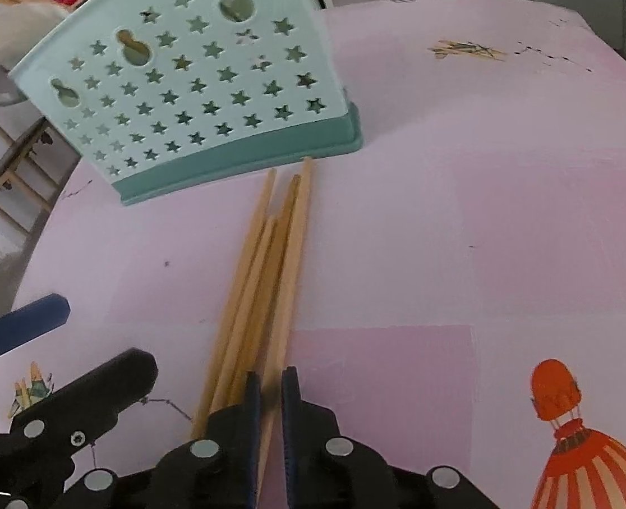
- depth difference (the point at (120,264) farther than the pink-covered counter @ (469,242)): 2.2 inches
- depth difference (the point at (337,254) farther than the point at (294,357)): 0.9 inches
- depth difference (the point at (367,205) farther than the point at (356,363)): 1.7 inches
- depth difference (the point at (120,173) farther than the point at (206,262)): 1.5 inches
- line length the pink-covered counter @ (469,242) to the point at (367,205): 2.1 inches
